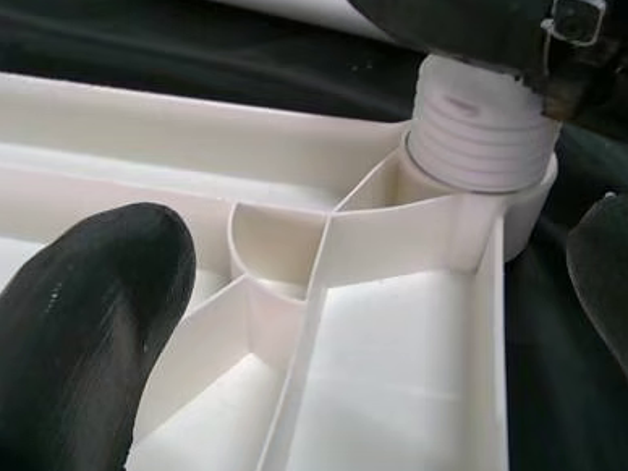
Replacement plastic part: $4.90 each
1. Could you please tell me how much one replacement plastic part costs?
$4.90
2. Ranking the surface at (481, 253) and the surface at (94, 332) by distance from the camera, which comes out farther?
the surface at (481, 253)
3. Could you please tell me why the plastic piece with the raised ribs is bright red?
The ribbed plastic piece is actually white, not red.
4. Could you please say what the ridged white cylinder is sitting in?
The round collar at the white piece's corner
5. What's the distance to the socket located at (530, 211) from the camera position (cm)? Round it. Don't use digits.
twenty-four centimetres
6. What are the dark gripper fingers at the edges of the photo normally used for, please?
Grasping and holding objects
